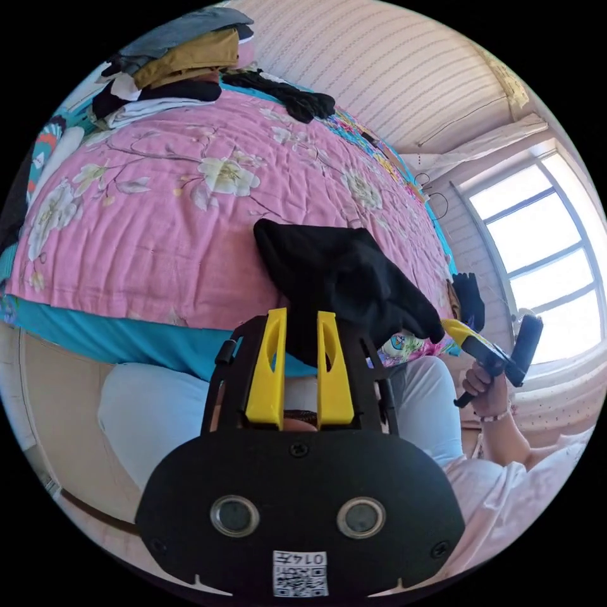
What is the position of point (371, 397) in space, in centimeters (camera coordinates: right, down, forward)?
(2.8, 3.7, 6.7)

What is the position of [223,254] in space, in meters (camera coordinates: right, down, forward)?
(-0.098, -0.066, 0.193)

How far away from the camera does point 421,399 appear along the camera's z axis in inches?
15.25

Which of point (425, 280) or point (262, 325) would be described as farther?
point (425, 280)

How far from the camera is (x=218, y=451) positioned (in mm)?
43

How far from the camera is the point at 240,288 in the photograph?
0.201 meters

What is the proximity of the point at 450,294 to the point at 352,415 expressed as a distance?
0.914 metres

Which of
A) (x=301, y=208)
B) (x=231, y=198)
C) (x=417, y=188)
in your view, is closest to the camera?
(x=231, y=198)

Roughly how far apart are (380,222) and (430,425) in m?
0.553

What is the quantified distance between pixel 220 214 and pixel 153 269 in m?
0.108

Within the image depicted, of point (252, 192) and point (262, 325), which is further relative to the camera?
point (252, 192)

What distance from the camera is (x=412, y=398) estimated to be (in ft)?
1.332

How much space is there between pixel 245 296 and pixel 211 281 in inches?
1.68

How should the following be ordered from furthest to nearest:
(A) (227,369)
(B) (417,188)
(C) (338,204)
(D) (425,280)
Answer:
1. (B) (417,188)
2. (D) (425,280)
3. (C) (338,204)
4. (A) (227,369)

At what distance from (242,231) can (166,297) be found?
0.408 feet

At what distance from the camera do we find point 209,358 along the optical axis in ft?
0.628

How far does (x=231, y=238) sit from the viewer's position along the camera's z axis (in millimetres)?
202

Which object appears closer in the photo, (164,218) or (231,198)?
(164,218)

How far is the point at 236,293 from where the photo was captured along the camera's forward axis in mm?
197

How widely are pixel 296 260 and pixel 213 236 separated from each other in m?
0.108

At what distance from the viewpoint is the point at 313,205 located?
0.984 feet

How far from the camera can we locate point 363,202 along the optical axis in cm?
44.1

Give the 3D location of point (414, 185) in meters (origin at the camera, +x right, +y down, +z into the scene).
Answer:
(0.795, -0.909, 0.967)
